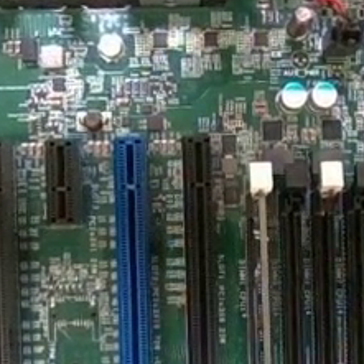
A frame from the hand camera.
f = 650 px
### how far away is the ram at pixel 262,346 from the camera in this shot
Give it in mm. Format: JSON
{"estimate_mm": 196}

### how far away is the spot at pixel 328,66 from the camera in this shot
Give it in mm. Format: JSON
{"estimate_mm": 209}

### how far away is the spot at pixel 349,112 from the camera in this shot
Give it in mm. Format: JSON
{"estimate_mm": 208}

